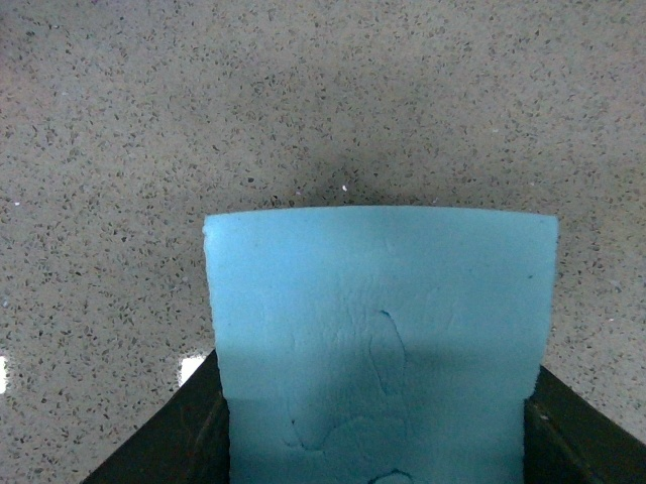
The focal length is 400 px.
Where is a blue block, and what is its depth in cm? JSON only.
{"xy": [382, 332], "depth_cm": 6.8}
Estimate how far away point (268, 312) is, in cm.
6.9
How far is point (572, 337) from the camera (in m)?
0.209
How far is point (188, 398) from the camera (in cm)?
6.9
